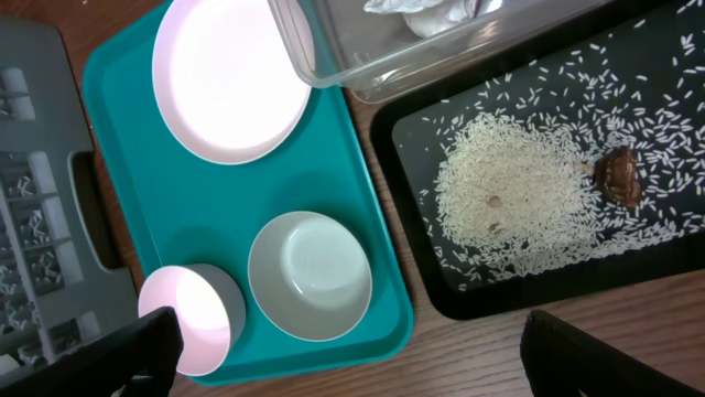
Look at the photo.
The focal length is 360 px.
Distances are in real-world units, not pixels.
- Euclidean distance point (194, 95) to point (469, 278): 33.3 cm
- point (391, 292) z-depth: 34.4 cm
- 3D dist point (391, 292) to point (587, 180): 19.2 cm
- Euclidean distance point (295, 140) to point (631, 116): 28.1 cm
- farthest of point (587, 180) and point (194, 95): point (194, 95)
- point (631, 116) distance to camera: 26.7 cm
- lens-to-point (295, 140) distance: 35.7 cm
